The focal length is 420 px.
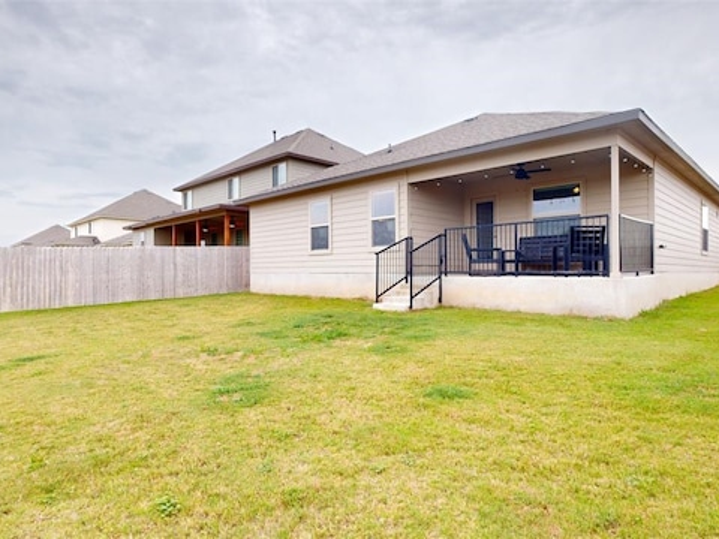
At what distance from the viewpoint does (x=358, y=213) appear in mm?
10880

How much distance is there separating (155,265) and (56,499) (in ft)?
41.0

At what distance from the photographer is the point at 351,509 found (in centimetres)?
197

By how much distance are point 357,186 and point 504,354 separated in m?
7.21

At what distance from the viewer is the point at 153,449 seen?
2.70 metres

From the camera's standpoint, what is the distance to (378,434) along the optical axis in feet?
9.08

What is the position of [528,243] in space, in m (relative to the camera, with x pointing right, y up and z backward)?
(3.20, 0.50, -7.89)

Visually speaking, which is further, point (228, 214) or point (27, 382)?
point (228, 214)

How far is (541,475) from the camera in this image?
220 cm

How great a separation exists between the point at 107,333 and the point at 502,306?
708 centimetres

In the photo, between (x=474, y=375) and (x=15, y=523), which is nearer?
(x=15, y=523)

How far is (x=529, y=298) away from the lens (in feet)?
25.1

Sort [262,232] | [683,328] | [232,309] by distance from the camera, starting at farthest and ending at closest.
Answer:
[262,232]
[232,309]
[683,328]

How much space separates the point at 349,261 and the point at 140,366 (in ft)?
21.9

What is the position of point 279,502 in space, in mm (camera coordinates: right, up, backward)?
(-383, -1123, -2048)

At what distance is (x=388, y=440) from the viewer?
267cm

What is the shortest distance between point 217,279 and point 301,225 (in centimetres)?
434

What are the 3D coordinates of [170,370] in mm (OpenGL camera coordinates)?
(-2057, -1100, -4661)

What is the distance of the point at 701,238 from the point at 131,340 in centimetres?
1481

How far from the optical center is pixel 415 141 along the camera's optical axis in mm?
12065

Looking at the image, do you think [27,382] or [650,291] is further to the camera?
[650,291]

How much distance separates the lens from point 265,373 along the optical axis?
4.35 m

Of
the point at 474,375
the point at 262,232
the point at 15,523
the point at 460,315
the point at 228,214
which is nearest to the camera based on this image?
the point at 15,523
